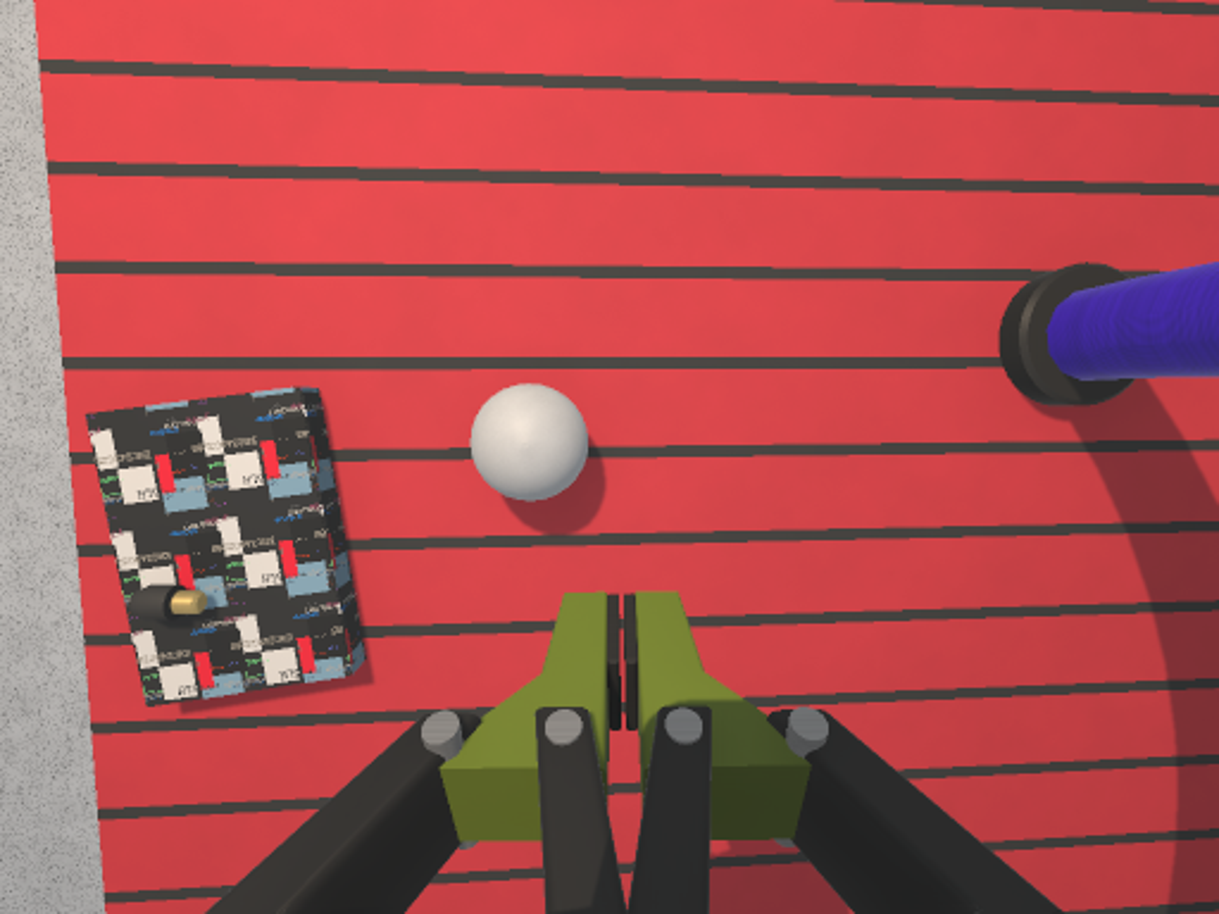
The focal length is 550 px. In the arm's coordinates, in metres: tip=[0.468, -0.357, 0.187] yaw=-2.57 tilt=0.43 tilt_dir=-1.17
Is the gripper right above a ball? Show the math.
Ball: pixel (529, 441)
Spot straight below the gripper: (587, 474)
Gap right in the picture ≈ -0.031 m
Gap up in the picture ≈ 0.024 m
Picture right, in the arm's axes = (cos(yaw), sin(yaw)) = (cos(-2.57), sin(-2.57)) = (-0.841, -0.541)
Picture up, in the arm's axes = (-sin(yaw), cos(yaw)) = (0.541, -0.841)
Move = gap right × picture right + gap up × picture up = -0.031 × (-0.841, -0.541) + 0.024 × (0.541, -0.841) = (0.039, -0.003) m
Goal = tip + move = (0.468, -0.357) + (0.039, -0.003) = (0.507, -0.360) m
Distance to move = √(0.039² + (-0.003)²) = 0.039 m
Lined up (within 0.02 m)? 0.039 ≥ 0.02, so no
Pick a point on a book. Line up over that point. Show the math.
Book: pixel (232, 541)
Spot straight below the gripper: (587, 474)
Gap right in the picture ≈ -0.208 m
Gap up in the picture ≈ -0.031 m
Picture right, in the arm's axes = (cos(yaw), sin(yaw)) = (cos(-2.57), sin(-2.57)) = (-0.841, -0.541)
Picture up, in the arm's axes = (-sin(yaw), cos(yaw)) = (0.541, -0.841)
Move = gap right × picture right + gap up × picture up = -0.208 × (-0.841, -0.541) + (-0.031) × (0.541, -0.841) = (0.158, 0.139) m
Goal = tip + move = (0.468, -0.357) + (0.158, 0.139) = (0.626, -0.218) m
Distance to move = √(0.158² + 0.139²) = 0.210 m
Already lined up (within 0.02 m)? 0.210 ≥ 0.02, so no
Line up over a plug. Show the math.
Plug: pixel (165, 603)
Spot straight below the gripper: (587, 474)
Gap right in the picture ≈ -0.234 m
Gap up in the picture ≈ -0.060 m
Picture right, in the arm's axes = (cos(yaw), sin(yaw)) = (cos(-2.57), sin(-2.57)) = (-0.841, -0.541)
Picture up, in the arm's axes = (-sin(yaw), cos(yaw)) = (0.541, -0.841)
Move = gap right × picture right + gap up × picture up = -0.234 × (-0.841, -0.541) + (-0.060) × (0.541, -0.841) = (0.164, 0.177) m
Goal = tip + move = (0.468, -0.357) + (0.164, 0.177) = (0.632, -0.180) m
Distance to move = √(0.164² + 0.177²) = 0.241 m
Already lined up (within 0.02 m)? 0.241 ≥ 0.02, so no
